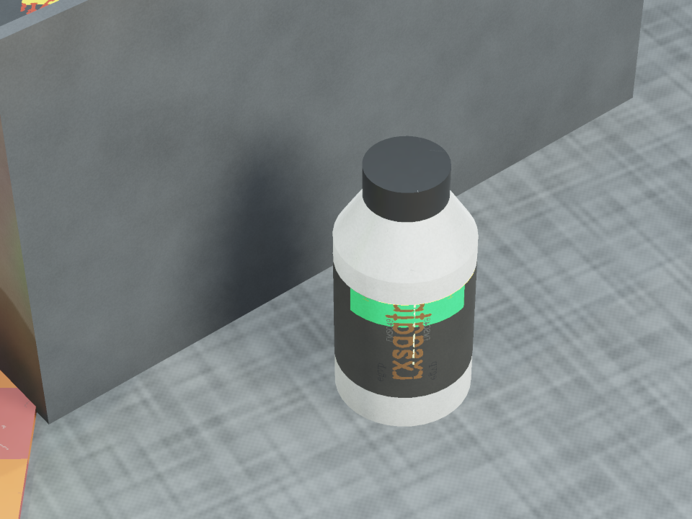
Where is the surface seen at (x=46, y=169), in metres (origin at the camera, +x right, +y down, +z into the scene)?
(-0.098, -0.030, 0.654)

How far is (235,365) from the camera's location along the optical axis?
74.6 cm

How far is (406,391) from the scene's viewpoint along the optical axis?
0.710 meters

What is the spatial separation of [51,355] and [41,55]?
126 millimetres

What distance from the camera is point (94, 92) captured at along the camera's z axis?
2.132 feet

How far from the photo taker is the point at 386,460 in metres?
0.711

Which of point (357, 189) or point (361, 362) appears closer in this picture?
point (361, 362)

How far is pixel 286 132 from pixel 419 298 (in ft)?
0.287

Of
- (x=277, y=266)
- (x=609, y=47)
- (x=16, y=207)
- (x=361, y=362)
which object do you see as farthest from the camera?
(x=609, y=47)

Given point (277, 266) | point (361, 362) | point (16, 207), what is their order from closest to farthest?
point (16, 207) < point (361, 362) < point (277, 266)

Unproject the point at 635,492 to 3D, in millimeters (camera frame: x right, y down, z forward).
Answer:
(101, 82, 699)

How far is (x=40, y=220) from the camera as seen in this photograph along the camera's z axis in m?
0.665

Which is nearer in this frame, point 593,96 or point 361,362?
point 361,362

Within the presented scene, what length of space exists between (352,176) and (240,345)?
0.078m

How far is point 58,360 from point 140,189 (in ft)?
0.231

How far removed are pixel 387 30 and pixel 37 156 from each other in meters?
0.151

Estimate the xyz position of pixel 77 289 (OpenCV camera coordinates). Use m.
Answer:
(-0.093, 0.010, 0.696)

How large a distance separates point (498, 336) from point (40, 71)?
218 mm

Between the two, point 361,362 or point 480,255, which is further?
point 480,255

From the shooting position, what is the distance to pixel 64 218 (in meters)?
0.672

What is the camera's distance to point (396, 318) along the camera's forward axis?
686 mm

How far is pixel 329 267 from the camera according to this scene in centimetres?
78.5

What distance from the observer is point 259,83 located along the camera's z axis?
70.0 centimetres
